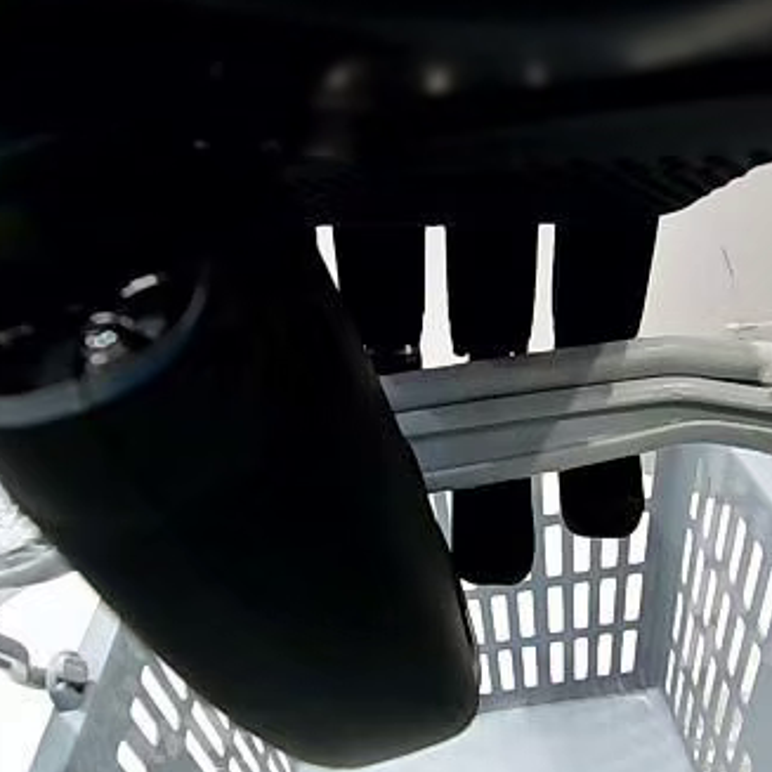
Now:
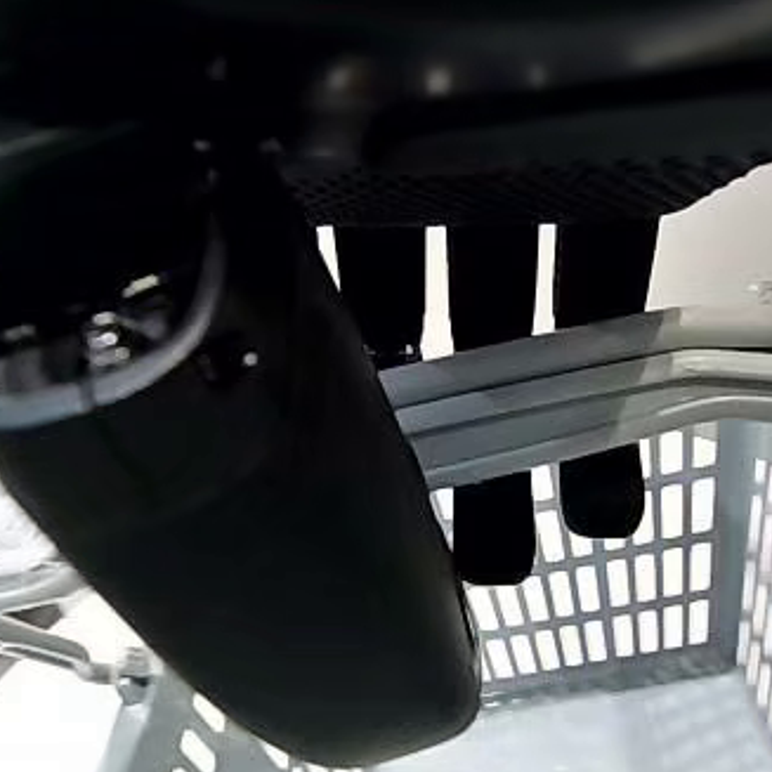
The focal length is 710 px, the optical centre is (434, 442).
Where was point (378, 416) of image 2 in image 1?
on the gripper
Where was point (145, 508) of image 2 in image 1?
on the gripper
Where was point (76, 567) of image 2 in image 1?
on the gripper
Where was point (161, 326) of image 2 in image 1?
on the gripper
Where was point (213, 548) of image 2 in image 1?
on the gripper
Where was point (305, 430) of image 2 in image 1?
on the gripper
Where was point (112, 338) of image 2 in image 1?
on the gripper
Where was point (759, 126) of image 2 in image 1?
on the gripper
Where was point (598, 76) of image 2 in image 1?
on the gripper
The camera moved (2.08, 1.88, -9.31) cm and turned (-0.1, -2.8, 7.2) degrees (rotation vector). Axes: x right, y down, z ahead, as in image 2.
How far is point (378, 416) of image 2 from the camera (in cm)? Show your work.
Match in image 1: it moves with the camera, so can't triangulate
Depth ≈ 6.2 cm
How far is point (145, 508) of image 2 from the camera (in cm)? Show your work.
Match in image 1: it moves with the camera, so can't triangulate
Depth ≈ 5.3 cm
